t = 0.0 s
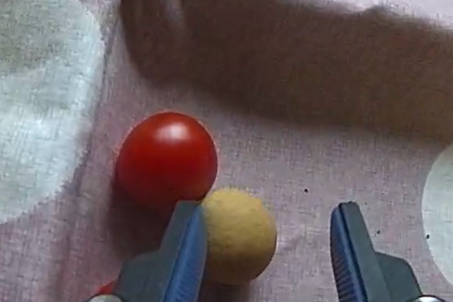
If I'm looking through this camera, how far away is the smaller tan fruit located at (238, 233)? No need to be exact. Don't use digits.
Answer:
Twelve centimetres.
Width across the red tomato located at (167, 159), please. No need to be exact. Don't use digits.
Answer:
Three centimetres.
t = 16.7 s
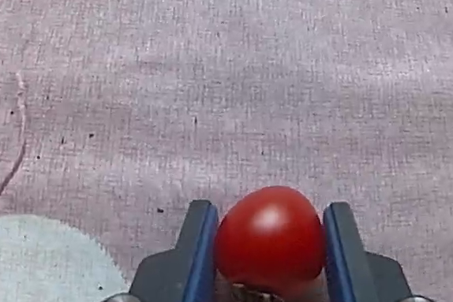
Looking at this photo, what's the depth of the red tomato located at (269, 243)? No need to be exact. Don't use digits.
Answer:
Eleven centimetres.
